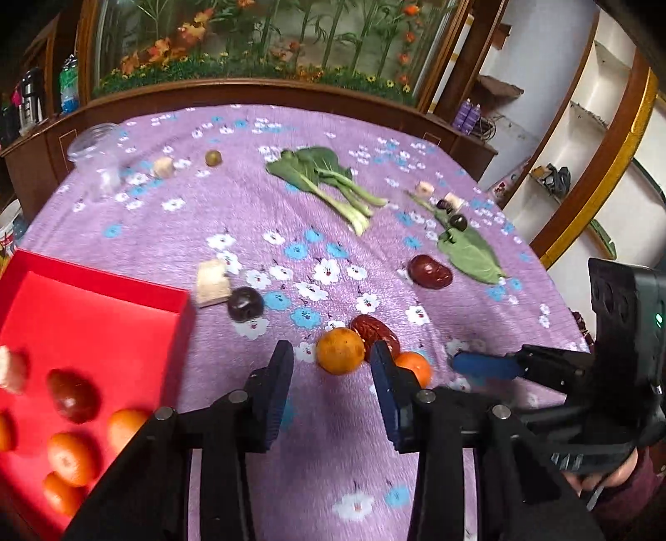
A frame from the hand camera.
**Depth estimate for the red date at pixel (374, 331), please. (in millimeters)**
~187 mm

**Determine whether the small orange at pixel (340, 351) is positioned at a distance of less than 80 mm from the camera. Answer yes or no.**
No

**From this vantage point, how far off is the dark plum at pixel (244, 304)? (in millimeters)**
~175 mm

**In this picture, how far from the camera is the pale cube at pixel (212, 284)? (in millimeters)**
~167 mm

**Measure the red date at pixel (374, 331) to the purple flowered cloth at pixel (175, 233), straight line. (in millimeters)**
~209 mm

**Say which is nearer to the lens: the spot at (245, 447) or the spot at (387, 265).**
The spot at (245, 447)

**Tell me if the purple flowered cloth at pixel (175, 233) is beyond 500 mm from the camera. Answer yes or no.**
No

